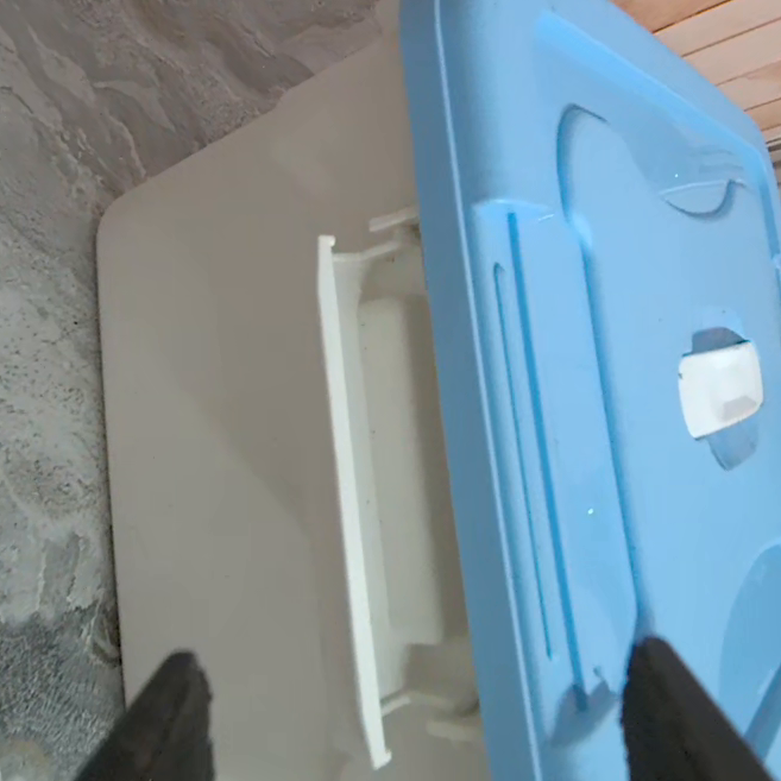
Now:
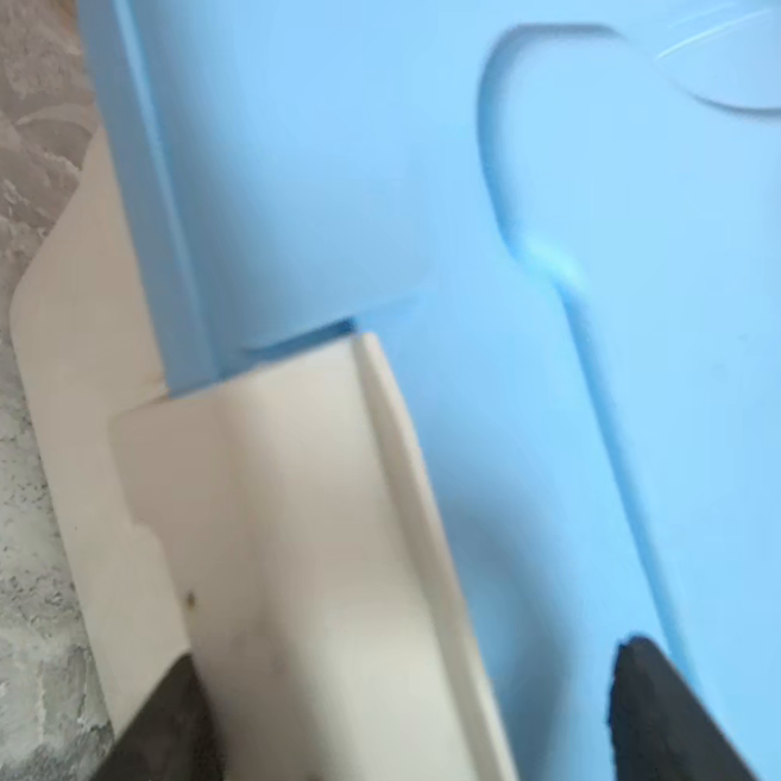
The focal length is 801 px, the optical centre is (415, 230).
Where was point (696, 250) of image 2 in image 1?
[655, 270]
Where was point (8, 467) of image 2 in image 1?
[47, 365]
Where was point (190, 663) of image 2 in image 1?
on the gripper
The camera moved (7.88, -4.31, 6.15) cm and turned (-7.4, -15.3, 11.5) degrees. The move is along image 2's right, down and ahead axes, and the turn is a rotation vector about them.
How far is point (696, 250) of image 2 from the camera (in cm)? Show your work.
Match in image 1: (655, 270)
Lens distortion: small
With the camera's turn undone = (655, 270) rotated by (7.4, 15.3, -11.5) degrees = (909, 86)
Parallax in x = 909 − 696 = 213 px
Pixels from centre = 909 − 415 = 494 px
Depth = (focal length × move right − pixels from centre × move ahead) ÷ parallax = (801 × 7.88 − 494 × 6.15) ÷ 213 = (6311.88 − 3038.1) ÷ 213 = 3273.78 ÷ 213 = 15.4 cm
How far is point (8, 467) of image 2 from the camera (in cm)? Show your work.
Match in image 1: (47, 365)
Lens distortion: small, but non-square pixels can throw off triangulation
Depth by eye ≈ 23.6 cm
